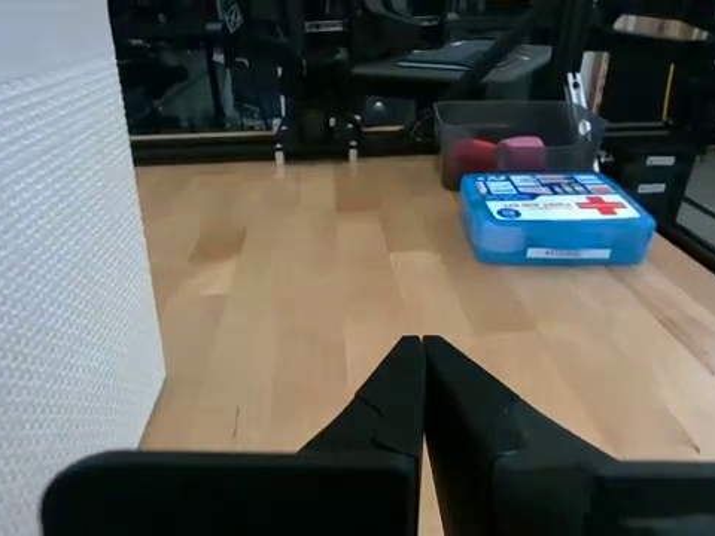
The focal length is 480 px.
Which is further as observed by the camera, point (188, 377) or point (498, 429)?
point (188, 377)

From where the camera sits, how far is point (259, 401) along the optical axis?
246 millimetres

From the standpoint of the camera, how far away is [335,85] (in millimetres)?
672

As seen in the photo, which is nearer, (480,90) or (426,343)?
(426,343)

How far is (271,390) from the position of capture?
252 millimetres

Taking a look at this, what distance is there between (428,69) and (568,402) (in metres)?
0.53

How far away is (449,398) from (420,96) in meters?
0.64

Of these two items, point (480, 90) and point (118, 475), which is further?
point (480, 90)

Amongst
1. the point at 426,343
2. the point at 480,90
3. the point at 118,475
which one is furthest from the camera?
the point at 480,90

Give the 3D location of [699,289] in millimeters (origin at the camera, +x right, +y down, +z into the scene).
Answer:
(225, 14, 309)

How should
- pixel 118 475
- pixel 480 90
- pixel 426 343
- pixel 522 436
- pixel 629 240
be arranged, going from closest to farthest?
pixel 118 475
pixel 522 436
pixel 426 343
pixel 629 240
pixel 480 90

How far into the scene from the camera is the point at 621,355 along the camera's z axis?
261 millimetres

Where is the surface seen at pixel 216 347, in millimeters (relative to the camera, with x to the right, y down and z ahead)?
(-83, 47, 285)

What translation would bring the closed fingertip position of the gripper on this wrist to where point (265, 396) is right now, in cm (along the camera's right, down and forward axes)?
(-6.0, 4.6, 14.0)

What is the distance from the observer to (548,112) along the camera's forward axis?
0.54 meters

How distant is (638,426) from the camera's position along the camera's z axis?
223 mm

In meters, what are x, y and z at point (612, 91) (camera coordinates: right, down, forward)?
(0.344, -0.237, 0.637)

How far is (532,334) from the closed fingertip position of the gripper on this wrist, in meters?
0.20

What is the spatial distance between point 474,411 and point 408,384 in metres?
0.01

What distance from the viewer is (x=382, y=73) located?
649 millimetres

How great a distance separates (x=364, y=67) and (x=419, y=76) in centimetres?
7.7

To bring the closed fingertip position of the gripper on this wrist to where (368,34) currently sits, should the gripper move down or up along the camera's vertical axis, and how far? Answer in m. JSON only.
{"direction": "up", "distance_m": 0.332}

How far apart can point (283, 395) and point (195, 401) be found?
1.78 inches

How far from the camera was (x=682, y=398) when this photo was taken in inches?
9.25

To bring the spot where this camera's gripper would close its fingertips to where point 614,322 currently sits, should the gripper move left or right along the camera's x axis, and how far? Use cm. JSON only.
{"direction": "right", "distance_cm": 14.2}

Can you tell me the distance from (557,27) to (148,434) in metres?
0.66

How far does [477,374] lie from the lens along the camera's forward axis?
0.08 meters
